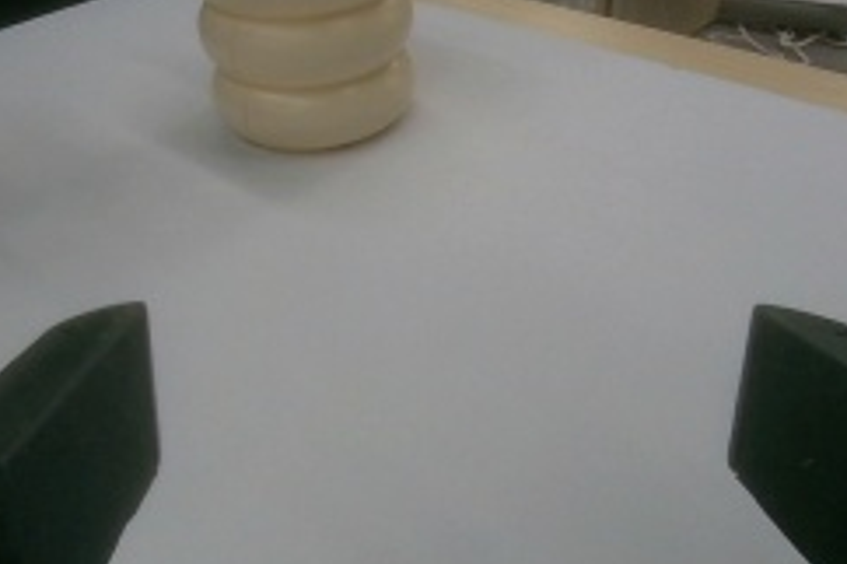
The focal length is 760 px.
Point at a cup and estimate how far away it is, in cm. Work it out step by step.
Pixel: (306, 12)
Edge pixels: (202, 36), (410, 6)
Apparent size = √((410 − 202)² + (36 − 6)²) = 210 px
Physical size ≈ 9.7 cm
Depth = focal length × physical size ÷ apparent size = 760 × 9.7 ÷ 210 = 35.1 cm
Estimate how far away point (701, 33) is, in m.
2.10
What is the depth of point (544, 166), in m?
0.35
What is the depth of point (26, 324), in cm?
28.8
